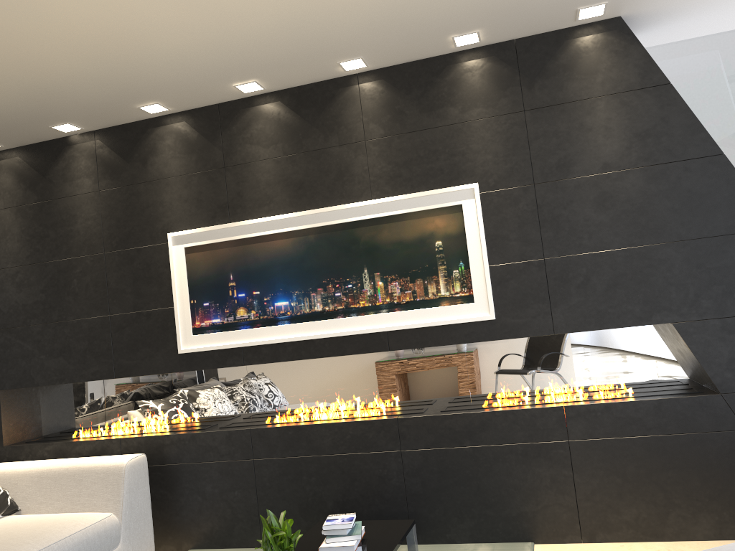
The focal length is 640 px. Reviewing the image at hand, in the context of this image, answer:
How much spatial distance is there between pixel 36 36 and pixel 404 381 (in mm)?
2846

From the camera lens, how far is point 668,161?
3490 millimetres

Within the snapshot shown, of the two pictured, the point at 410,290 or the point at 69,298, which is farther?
the point at 69,298

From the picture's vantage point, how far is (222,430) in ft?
13.6

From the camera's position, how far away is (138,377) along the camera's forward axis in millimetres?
4715

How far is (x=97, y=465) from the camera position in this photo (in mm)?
3904

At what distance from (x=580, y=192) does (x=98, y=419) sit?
3612mm

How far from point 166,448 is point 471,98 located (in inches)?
117

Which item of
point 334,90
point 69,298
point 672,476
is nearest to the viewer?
point 672,476

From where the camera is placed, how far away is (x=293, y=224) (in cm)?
403

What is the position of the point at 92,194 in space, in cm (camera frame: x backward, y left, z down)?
(-445, 192, -57)

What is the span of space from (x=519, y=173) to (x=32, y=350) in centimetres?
355

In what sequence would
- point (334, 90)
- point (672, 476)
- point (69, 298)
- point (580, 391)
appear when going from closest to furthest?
1. point (672, 476)
2. point (580, 391)
3. point (334, 90)
4. point (69, 298)

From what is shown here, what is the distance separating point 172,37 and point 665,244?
2832 millimetres

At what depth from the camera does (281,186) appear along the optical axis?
4.08 m

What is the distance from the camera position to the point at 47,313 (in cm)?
450

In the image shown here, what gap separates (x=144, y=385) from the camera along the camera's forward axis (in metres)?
4.70

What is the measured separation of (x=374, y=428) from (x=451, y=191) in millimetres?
1500

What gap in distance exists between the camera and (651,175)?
3.51 meters

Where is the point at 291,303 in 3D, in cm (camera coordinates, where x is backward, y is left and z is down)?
(-402, 48, 18)

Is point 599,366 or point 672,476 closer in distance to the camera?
point 672,476

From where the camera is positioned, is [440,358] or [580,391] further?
[440,358]

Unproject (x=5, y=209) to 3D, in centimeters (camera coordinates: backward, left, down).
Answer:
(-463, 264, -48)
